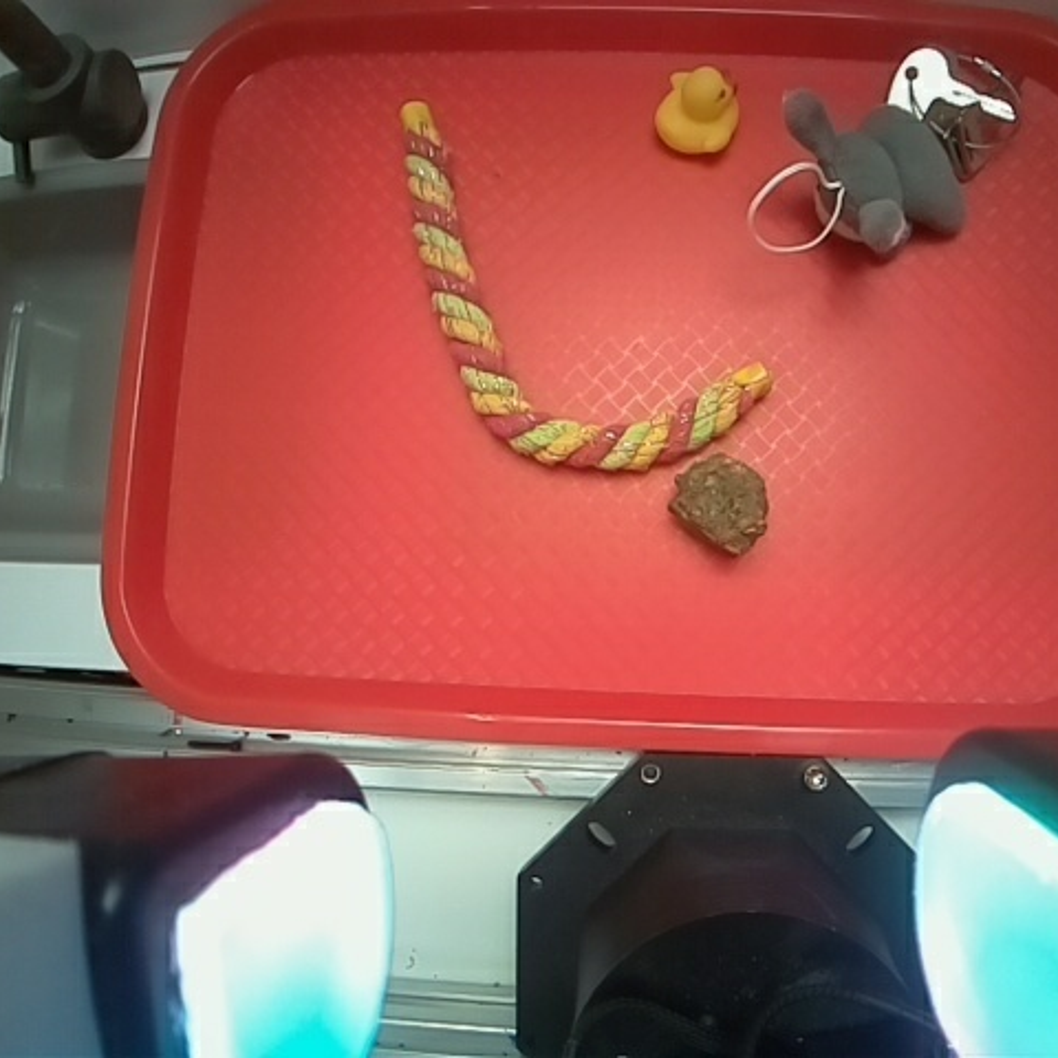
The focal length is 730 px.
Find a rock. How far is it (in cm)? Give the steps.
Position in the image: (721, 501)
Edge pixels: (678, 481), (766, 525)
Size in the image = √((766 − 678)² + (525 − 481)²) = 98 px
Physical size ≈ 3.6 cm
Distance = focal length × physical size ÷ size in the image = 730 × 3.6 ÷ 98 = 26.8 cm
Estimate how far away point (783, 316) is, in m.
0.289
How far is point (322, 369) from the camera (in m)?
0.302
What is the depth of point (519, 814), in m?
0.283
